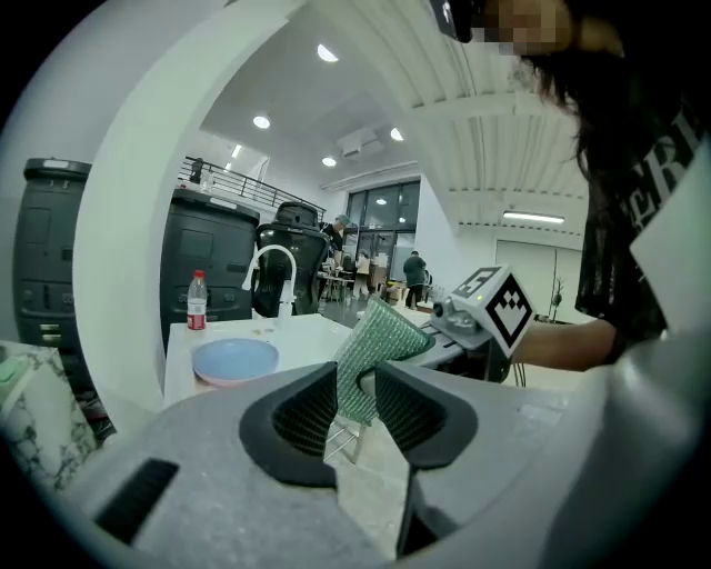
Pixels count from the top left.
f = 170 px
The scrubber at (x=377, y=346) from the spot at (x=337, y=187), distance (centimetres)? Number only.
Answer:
811.3
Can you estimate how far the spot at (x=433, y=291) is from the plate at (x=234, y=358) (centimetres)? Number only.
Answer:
504.6
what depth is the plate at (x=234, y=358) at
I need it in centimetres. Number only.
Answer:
43.8
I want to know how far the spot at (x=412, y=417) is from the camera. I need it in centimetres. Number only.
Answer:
7.4
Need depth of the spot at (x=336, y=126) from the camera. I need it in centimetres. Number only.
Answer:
403.4
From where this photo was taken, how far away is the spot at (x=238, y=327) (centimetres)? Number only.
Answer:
58.3
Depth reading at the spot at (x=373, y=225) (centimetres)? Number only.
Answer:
649.4
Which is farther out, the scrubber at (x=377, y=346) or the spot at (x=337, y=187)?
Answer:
spot at (x=337, y=187)
